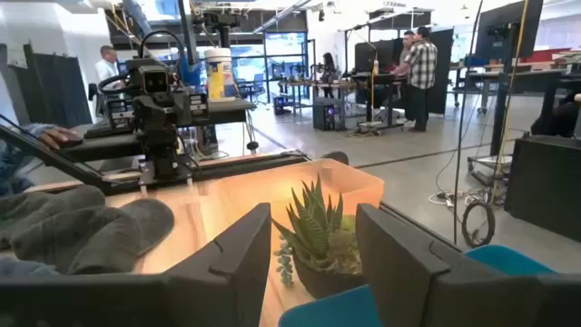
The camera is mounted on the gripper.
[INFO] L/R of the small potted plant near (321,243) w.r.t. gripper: right
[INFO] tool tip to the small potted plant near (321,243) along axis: 0.159 m
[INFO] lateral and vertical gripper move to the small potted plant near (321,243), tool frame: right by 0.023 m and down by 0.125 m
